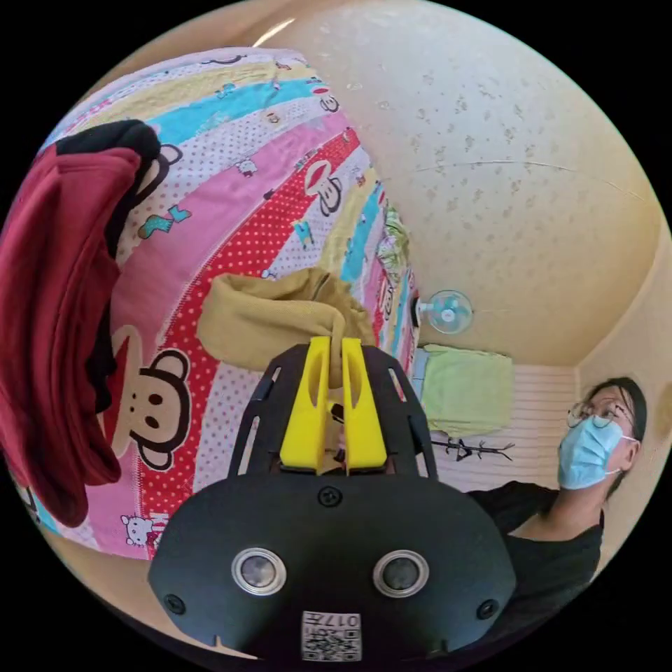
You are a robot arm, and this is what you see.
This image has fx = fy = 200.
At what distance from the camera does pixel x=220, y=239 appear?
Answer:
Its depth is about 24 cm.
Which has the larger depth value, pixel x=444, y=178 or pixel x=487, y=472?
Answer:
Probably pixel x=487, y=472.
How far does pixel x=178, y=275 lie from the point of view of this shot?
Answer:
I'd say 20 cm.
